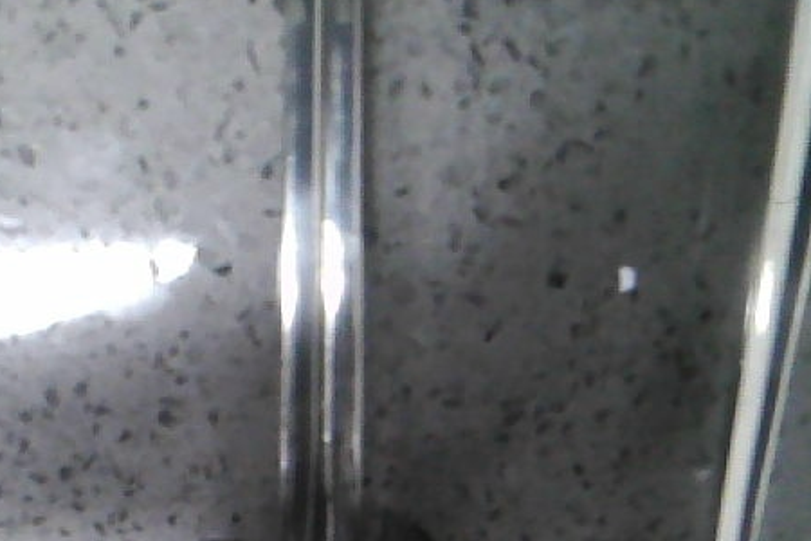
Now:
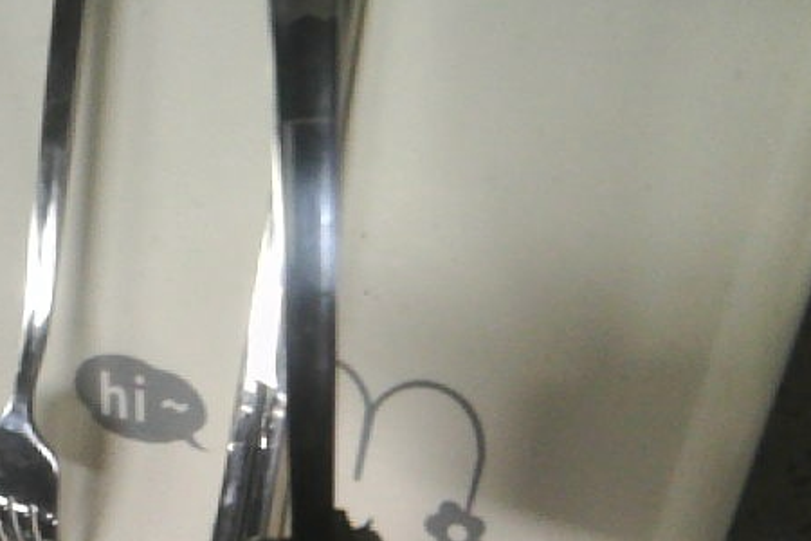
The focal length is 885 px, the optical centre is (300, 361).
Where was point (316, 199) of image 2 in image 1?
moved
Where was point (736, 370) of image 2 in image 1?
out of view
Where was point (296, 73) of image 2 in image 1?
moved
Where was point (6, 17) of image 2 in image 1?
out of view
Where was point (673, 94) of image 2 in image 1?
out of view
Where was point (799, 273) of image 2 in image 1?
out of view
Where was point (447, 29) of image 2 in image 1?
out of view
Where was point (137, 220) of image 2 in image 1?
out of view
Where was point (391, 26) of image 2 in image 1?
out of view
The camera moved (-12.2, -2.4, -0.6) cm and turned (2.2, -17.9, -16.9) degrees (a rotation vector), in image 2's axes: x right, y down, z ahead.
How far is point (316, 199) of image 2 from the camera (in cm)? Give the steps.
Same point in image 1: it moved, so can't triangulate
Depth ≈ 8.0 cm
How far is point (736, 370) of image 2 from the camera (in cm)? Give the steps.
Same point in image 1: out of view, so can't triangulate
Depth ≈ 14.5 cm
